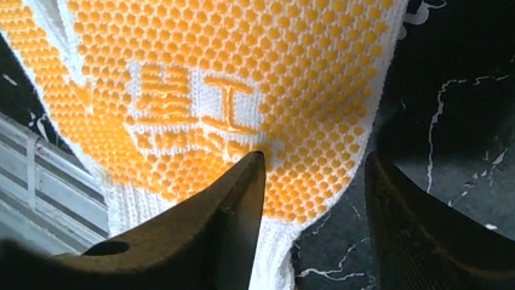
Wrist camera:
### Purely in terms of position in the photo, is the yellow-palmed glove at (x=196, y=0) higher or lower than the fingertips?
higher

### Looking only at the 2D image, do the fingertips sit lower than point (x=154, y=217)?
no

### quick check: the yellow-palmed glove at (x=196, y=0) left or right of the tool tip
left

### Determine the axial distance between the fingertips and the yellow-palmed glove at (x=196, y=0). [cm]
2.3

